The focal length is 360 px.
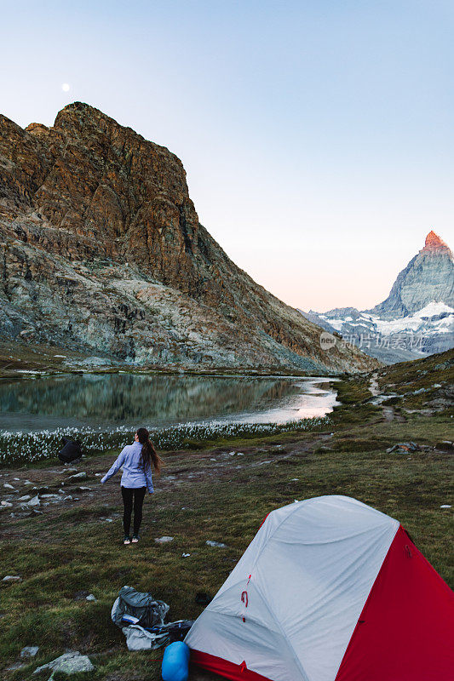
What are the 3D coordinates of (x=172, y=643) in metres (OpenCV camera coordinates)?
(-0.85, 4.75, 5.67)

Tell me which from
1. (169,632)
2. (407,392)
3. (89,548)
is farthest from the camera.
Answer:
(407,392)

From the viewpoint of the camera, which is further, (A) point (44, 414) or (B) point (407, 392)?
(B) point (407, 392)

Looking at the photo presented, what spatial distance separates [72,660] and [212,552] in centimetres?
467

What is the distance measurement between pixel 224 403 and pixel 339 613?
174 feet

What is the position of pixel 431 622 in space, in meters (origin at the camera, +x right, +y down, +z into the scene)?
(3.24, 4.48, 5.75)

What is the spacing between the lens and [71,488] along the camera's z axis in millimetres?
17250

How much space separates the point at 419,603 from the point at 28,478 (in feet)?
62.1

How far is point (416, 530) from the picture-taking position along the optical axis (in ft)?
32.9

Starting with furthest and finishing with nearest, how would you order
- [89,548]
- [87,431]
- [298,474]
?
[87,431] → [298,474] → [89,548]

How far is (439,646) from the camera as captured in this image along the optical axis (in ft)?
17.8

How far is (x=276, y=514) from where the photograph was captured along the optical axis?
25.1 feet

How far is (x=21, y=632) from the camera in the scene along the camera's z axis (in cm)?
638

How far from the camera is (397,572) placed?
621 cm

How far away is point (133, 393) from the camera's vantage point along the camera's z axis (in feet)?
210

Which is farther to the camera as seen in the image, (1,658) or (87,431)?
(87,431)

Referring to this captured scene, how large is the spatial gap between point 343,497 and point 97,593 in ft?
18.3

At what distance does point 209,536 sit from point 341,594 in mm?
5892

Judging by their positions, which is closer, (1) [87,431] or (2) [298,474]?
(2) [298,474]

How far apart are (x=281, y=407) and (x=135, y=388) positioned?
3014cm

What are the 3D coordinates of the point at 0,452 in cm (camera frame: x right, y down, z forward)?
(-1558, 770, 2494)

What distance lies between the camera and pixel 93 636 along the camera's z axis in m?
6.34

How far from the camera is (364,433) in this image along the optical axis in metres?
29.6
